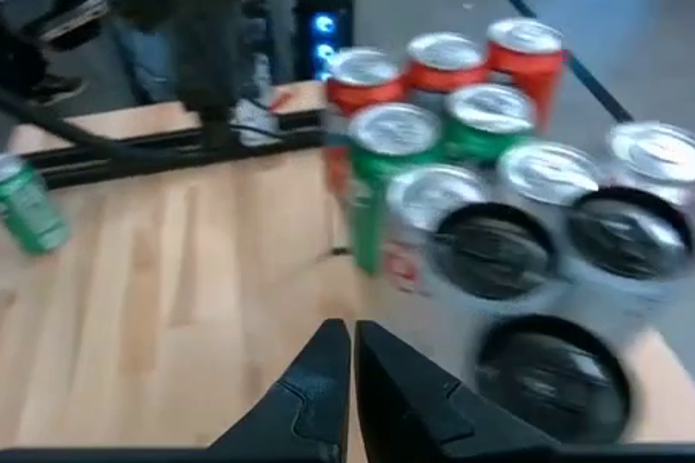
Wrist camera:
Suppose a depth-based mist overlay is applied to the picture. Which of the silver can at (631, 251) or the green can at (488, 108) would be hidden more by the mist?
The green can
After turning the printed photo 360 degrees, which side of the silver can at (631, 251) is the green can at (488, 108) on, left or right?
Left
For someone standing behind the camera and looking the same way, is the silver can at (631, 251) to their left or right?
Right
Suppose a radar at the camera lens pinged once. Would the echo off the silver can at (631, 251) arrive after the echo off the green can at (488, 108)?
No
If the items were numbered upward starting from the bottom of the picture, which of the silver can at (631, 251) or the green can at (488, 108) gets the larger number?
The green can
